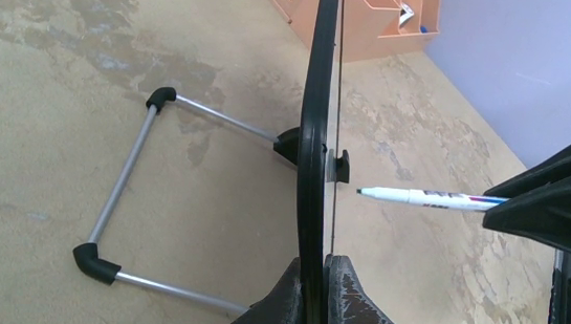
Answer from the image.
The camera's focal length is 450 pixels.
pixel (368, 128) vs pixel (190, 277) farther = pixel (368, 128)
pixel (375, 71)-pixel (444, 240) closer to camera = pixel (444, 240)
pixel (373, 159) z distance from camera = 0.47 m
